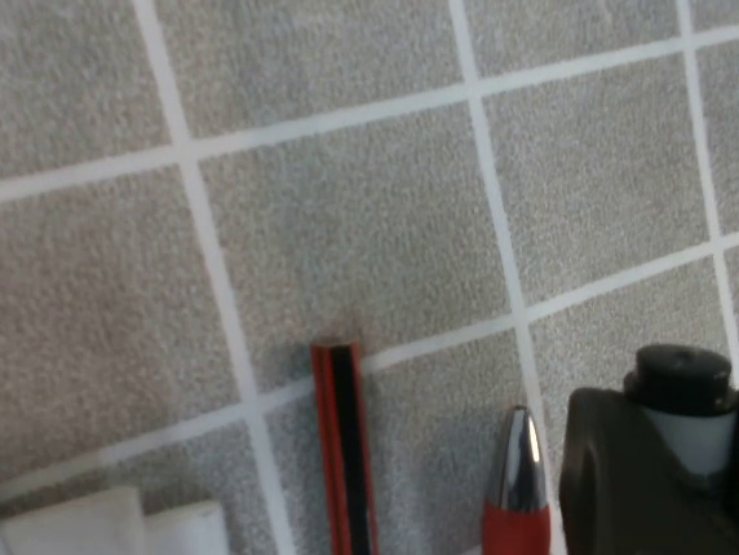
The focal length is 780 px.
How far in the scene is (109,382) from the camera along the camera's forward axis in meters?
0.112

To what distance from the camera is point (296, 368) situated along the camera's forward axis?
123 millimetres

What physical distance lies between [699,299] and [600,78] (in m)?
0.047

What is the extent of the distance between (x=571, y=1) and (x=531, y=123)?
2.3cm

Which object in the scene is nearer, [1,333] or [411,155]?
[1,333]

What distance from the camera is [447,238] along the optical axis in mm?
131

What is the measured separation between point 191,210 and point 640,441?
7.0 centimetres

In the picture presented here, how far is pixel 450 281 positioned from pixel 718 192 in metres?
0.060

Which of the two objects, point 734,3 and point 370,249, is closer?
point 370,249

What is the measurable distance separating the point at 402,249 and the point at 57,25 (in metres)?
0.060

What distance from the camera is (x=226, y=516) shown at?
0.392 ft

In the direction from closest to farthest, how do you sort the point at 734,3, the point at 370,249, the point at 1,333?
the point at 1,333
the point at 370,249
the point at 734,3

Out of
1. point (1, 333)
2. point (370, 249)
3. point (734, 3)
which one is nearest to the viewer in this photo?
point (1, 333)

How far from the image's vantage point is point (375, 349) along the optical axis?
12.7 centimetres

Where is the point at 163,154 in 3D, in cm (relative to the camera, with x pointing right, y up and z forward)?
(-3.0, 1.8, 11.4)

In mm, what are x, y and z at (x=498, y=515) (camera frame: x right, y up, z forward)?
(21, -39, 129)

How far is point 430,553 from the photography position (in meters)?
0.133

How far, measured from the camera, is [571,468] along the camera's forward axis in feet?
0.378

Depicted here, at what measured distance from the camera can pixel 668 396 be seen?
0.110 m

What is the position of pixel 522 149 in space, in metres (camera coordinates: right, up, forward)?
(0.027, 0.022, 0.136)

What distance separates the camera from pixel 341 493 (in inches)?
4.75

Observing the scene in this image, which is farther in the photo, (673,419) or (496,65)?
(496,65)

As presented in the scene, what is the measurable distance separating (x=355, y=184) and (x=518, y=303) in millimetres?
36
